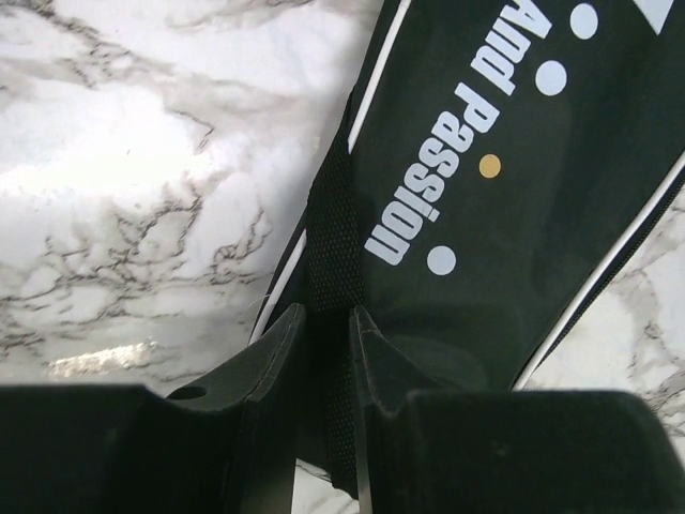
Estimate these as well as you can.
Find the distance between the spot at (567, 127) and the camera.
~16.5 cm
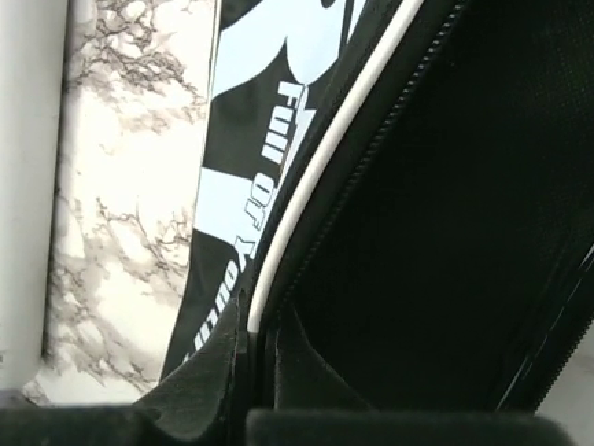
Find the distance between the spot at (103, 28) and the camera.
~34.5 cm
